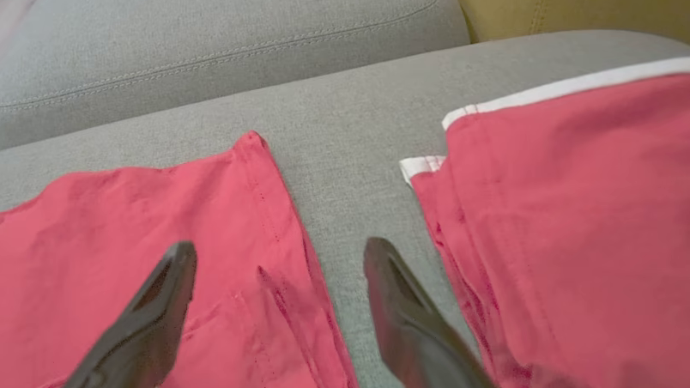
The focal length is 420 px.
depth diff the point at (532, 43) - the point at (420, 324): 0.25 metres
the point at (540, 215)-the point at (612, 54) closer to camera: The point at (540, 215)
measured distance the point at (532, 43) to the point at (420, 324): 0.31 metres
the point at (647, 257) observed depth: 0.15 metres
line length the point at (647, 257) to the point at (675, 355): 0.03 metres
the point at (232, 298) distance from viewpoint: 0.17 metres
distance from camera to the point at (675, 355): 0.13 metres
